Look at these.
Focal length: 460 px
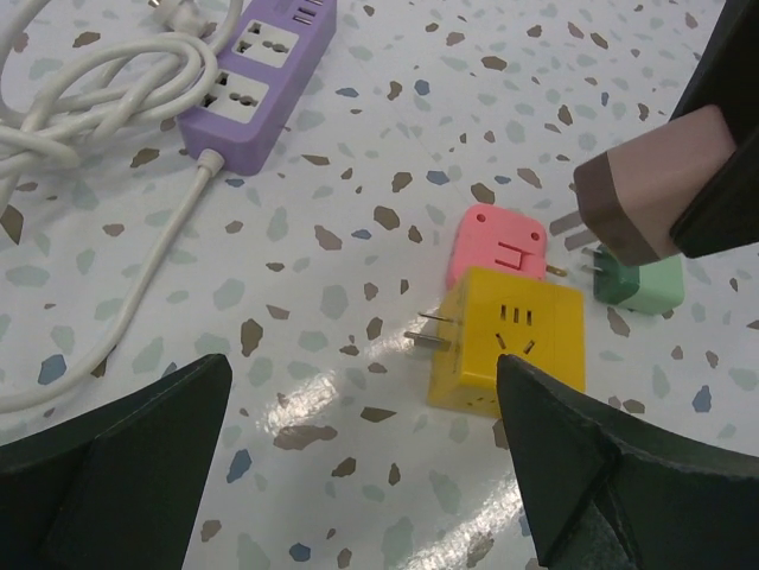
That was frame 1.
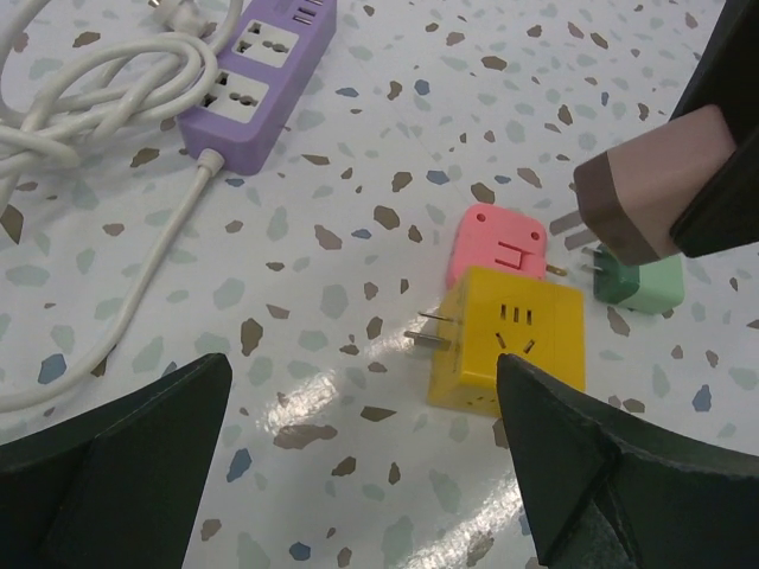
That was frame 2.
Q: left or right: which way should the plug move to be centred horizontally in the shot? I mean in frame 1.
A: Left
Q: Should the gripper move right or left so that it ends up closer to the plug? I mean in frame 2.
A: Right
